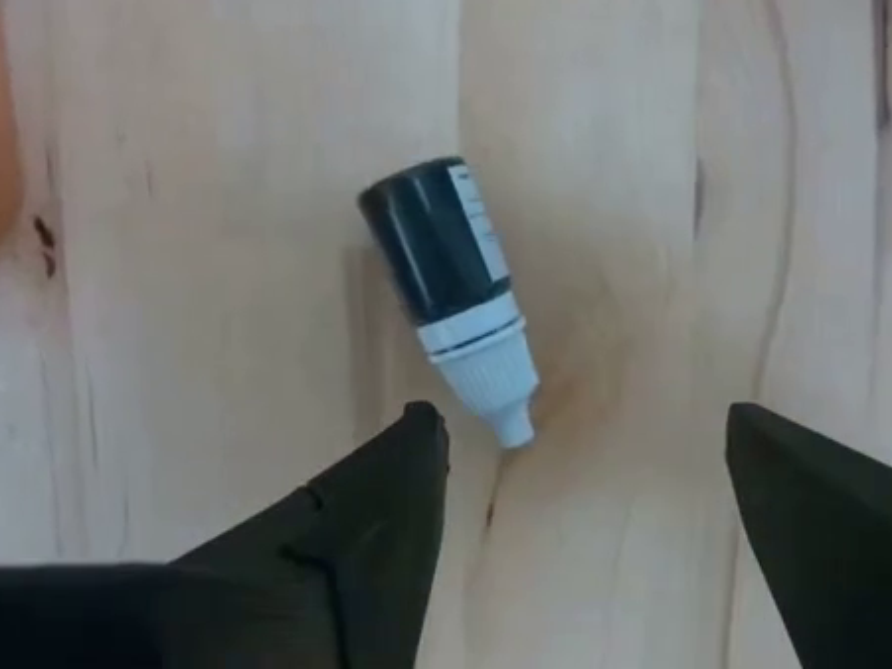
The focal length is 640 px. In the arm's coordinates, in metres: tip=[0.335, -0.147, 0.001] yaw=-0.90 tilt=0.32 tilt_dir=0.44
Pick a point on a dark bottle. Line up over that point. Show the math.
Dark bottle: at (449, 293)
Going straight down, the gripper lands at: (578, 412)
Error right in the image ≈ -0.024 m
Error up in the image ≈ 0.023 m
Image right, in the arm's axes = (cos(yaw), sin(yaw)) = (cos(-0.90), sin(-0.90)) = (0.622, -0.783)
Image up, in the arm's axes = (-sin(yaw), cos(yaw)) = (0.783, 0.622)
Move = error right × image right + error up × image up = -0.024 × (0.622, -0.783) + 0.023 × (0.783, 0.622) = (0.003, 0.033) m
Target = tip + move = (0.335, -0.147) + (0.003, 0.033) = (0.338, -0.114) m
Length of the move = √(0.003² + 0.033²) = 0.033 m
Lined up already (within 0.02 m)? 0.033 ≥ 0.02, so no
